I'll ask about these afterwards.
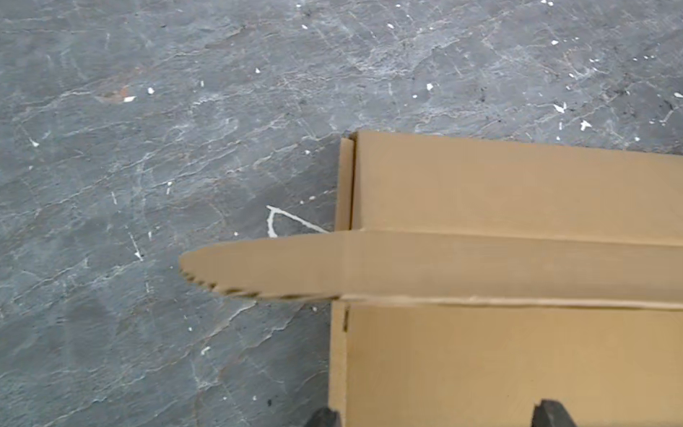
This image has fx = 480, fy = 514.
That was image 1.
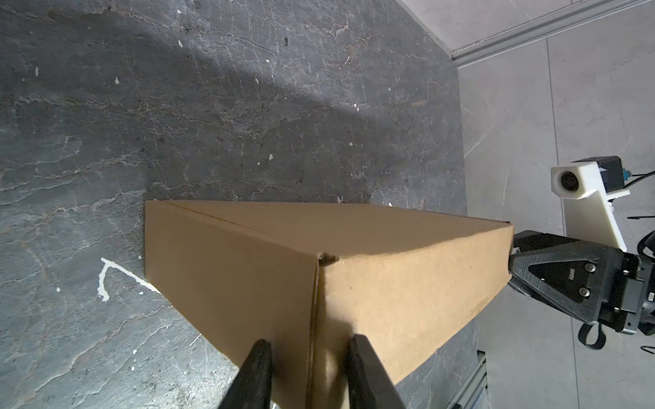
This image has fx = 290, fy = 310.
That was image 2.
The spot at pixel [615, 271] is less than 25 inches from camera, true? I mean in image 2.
Yep
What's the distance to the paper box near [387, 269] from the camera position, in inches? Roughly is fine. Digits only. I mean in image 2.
4
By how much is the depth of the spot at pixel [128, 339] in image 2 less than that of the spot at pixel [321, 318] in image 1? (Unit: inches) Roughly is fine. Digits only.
5
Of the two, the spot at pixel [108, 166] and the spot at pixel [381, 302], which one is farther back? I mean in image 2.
spot at pixel [108, 166]
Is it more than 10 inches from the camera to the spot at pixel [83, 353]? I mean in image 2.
Nope
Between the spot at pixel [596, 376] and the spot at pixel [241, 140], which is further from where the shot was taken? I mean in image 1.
spot at pixel [241, 140]
